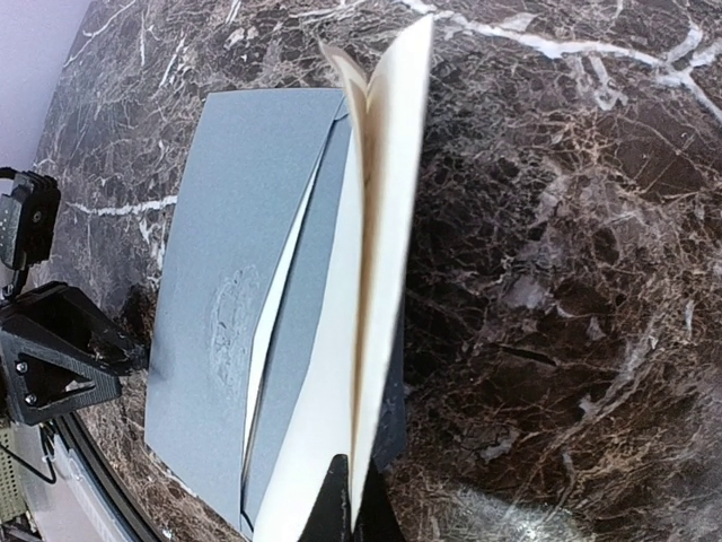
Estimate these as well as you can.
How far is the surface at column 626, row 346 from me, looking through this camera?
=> 92 mm
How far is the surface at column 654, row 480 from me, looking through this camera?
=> 81 mm
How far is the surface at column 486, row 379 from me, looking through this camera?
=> 114 mm
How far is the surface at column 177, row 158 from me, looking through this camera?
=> 207 mm
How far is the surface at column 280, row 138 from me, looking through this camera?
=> 161 mm
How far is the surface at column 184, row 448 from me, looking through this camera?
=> 189 mm
